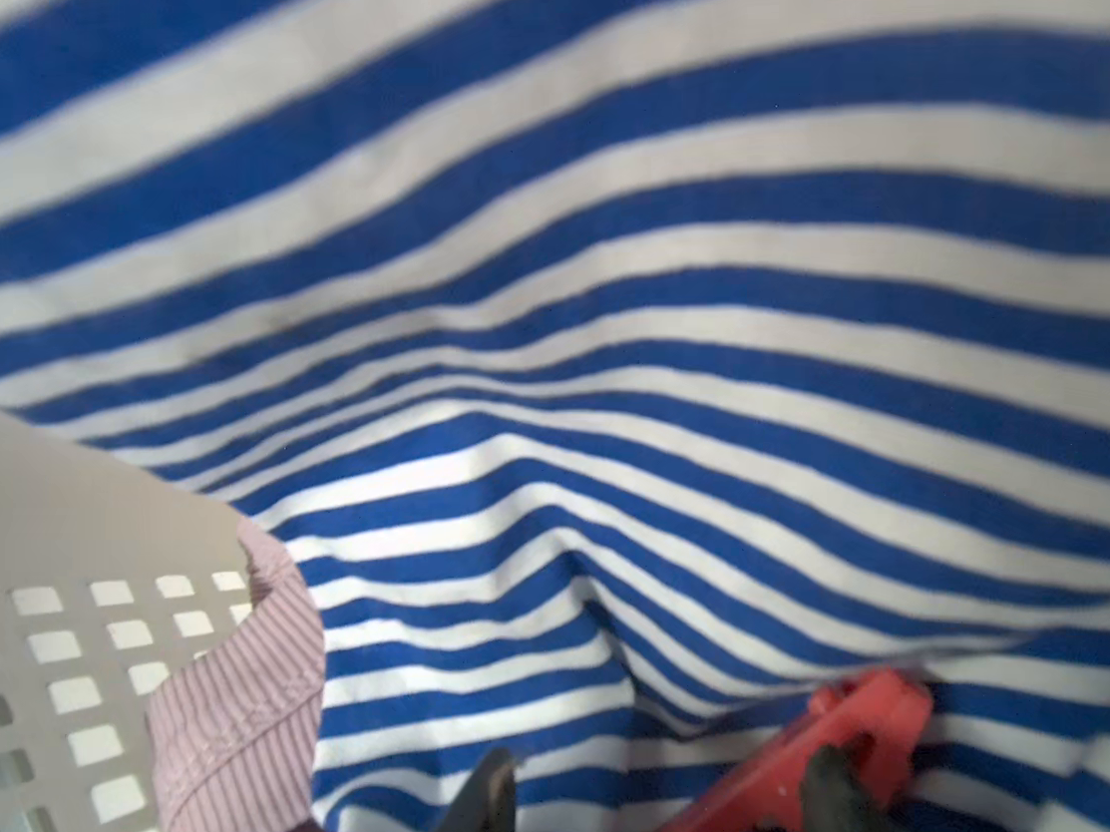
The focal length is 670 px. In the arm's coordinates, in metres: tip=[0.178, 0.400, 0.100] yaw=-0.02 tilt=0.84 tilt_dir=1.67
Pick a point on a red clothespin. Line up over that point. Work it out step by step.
Red clothespin: at (867, 717)
Spot straight below the gripper: (660, 776)
Error right in the picture ≈ 0.029 m
Error up in the picture ≈ 0.009 m
Picture right, in the arm's axes = (cos(yaw), sin(yaw)) = (cos(-0.02), sin(-0.02)) = (1.000, -0.020)
Picture up, in the arm's axes = (-sin(yaw), cos(yaw)) = (0.020, 1.000)
Move = error right * picture right + error up * picture up = 0.029 * (1.000, -0.020) + 0.009 * (0.020, 1.000) = (0.029, 0.008) m
Target = tip + move = (0.178, 0.400) + (0.029, 0.008) = (0.207, 0.408) m
Length of the move = sqrt(0.029^2 + 0.008^2) = 0.030 m
Lined up to begin with (within 0.02 m)? 0.030 >= 0.02, so no
